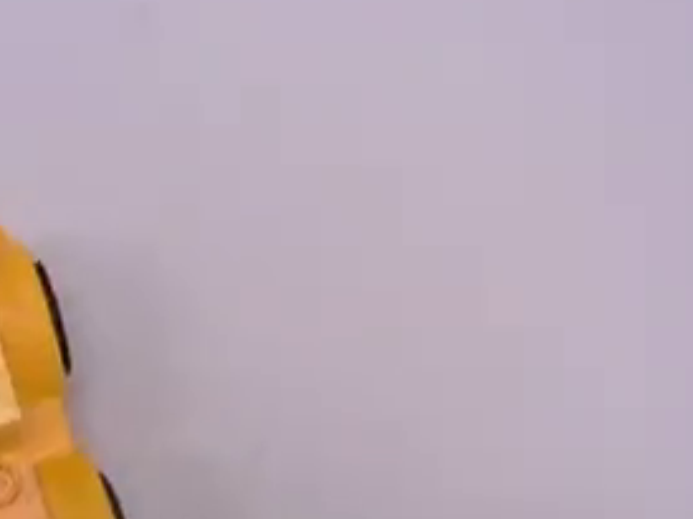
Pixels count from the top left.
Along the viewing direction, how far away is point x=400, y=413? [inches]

9.7 in.

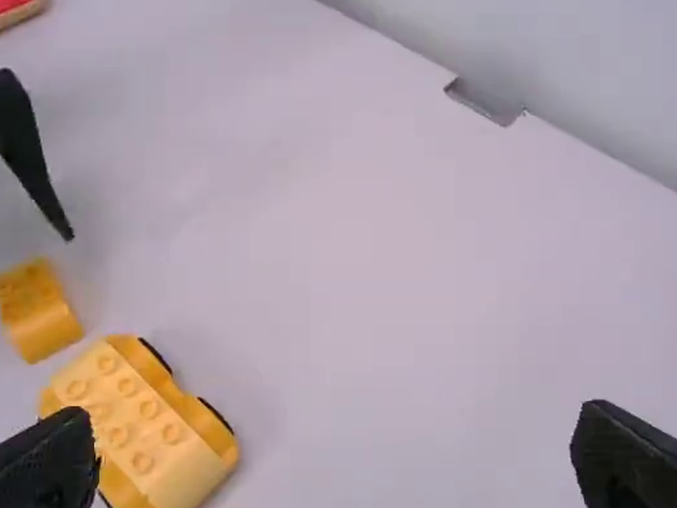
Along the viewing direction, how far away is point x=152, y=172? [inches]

14.1 in.

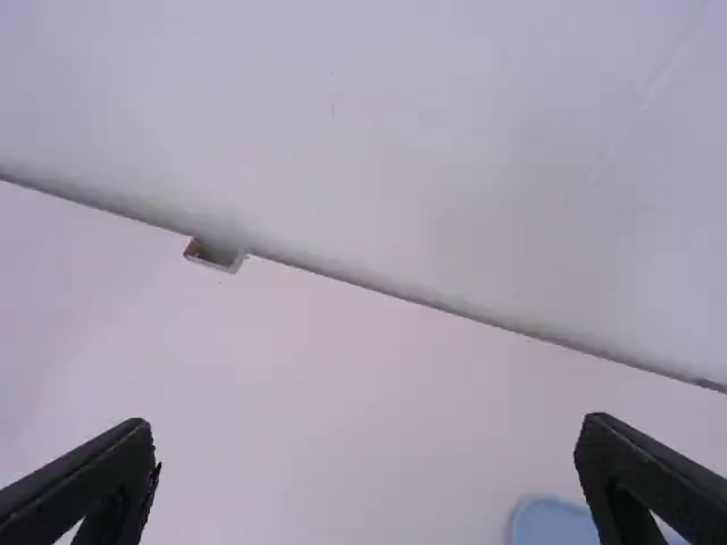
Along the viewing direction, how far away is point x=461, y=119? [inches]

13.1 in.

